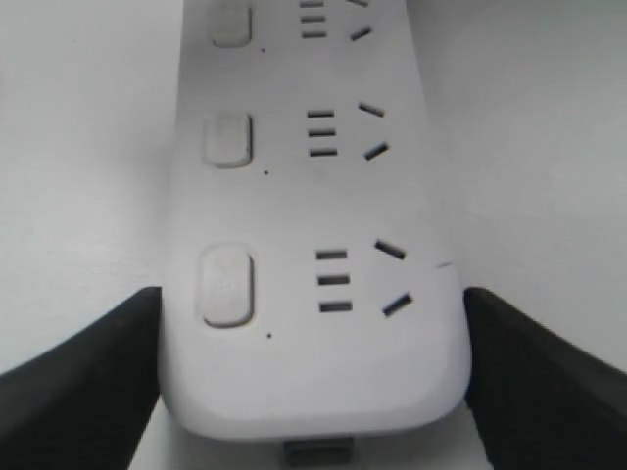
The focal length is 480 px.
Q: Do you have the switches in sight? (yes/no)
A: Yes.
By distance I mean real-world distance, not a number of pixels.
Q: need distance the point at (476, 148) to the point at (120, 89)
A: 5.0 inches.
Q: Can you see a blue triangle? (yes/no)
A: No.
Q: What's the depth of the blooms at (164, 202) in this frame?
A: Blooms not found.
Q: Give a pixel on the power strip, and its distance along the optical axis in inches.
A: (314, 362), 3.9 inches
